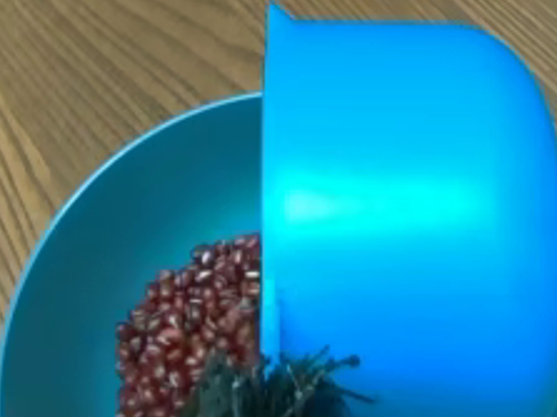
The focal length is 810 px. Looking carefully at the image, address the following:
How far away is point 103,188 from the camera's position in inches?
10.46

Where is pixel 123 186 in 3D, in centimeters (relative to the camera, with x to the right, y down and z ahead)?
(-5.1, -0.8, 27.1)

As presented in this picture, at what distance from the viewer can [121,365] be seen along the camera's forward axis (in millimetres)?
286

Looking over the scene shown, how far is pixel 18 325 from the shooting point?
24.9cm

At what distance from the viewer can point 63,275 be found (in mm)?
265

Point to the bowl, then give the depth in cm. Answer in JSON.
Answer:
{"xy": [58, 345], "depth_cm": 26.7}

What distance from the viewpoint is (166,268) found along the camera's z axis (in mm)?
301

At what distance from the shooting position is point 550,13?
386 mm

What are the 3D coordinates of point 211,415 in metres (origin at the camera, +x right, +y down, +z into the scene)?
(-0.006, 0.020, 0.080)

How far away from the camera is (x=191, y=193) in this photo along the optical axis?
29.3 cm

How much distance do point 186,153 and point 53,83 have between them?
159mm

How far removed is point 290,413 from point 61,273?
7.62 inches

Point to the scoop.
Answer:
[420, 220]

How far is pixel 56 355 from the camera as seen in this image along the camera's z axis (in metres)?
0.265

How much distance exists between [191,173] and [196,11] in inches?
6.17
